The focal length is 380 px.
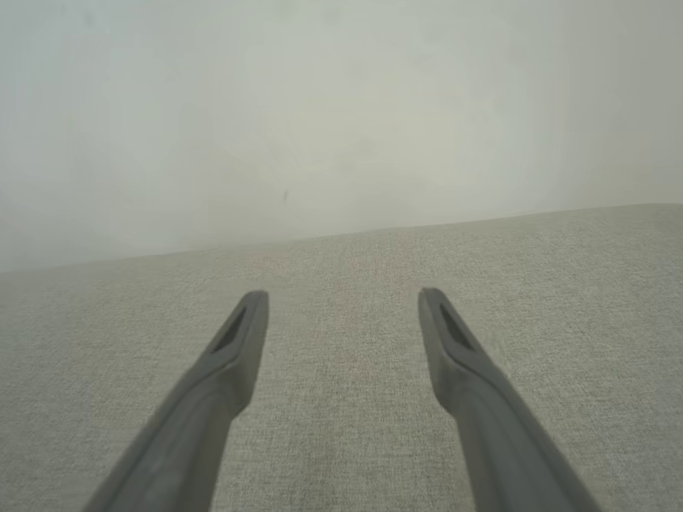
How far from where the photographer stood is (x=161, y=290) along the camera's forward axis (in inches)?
12.31

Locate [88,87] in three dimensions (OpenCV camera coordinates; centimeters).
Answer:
(-31.7, -21.2, 49.4)

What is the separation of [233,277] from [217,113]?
10.70 inches

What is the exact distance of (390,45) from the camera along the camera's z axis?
442mm

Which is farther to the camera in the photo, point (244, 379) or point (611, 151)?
point (611, 151)

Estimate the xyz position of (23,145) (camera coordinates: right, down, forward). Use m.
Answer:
(-0.440, -0.153, 0.535)

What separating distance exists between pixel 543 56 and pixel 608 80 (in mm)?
84

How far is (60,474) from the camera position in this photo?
0.167m

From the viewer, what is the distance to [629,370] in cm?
17.1

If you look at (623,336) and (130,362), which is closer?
(623,336)

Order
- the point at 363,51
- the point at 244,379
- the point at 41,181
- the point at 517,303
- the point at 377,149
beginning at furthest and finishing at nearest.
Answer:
the point at 41,181
the point at 377,149
the point at 363,51
the point at 517,303
the point at 244,379

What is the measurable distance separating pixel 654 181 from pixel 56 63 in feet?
2.537

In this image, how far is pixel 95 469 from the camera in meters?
0.167

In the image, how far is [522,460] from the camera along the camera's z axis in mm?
57

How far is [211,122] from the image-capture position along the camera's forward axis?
49.9 cm

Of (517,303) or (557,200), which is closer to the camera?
(517,303)

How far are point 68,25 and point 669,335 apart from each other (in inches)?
25.81

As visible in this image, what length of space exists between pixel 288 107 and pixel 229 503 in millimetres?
442

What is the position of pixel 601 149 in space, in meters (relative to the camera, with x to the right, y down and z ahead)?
(0.328, -0.134, 0.462)

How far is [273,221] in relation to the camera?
0.548m

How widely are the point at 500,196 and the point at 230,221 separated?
378mm

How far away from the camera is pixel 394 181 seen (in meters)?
0.507

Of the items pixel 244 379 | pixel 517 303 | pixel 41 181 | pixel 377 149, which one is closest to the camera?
pixel 244 379
